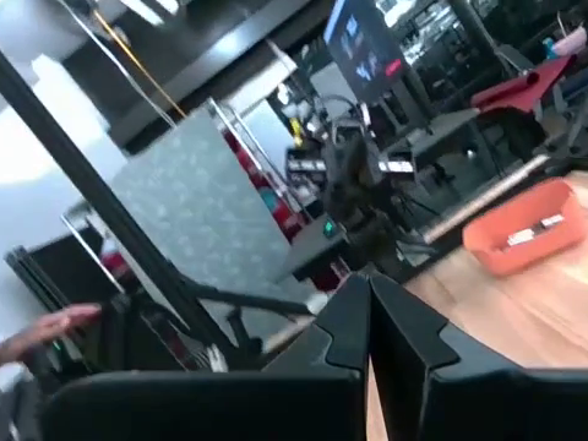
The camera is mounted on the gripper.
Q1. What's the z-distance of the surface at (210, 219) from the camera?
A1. 2.39 metres

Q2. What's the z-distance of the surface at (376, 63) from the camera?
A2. 1.24 metres

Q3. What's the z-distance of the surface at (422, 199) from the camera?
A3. 3.76 metres

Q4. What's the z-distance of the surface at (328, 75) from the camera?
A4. 3.38 metres

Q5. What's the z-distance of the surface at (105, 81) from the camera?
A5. 3.69 metres

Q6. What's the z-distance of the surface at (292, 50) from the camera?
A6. 3.64 metres

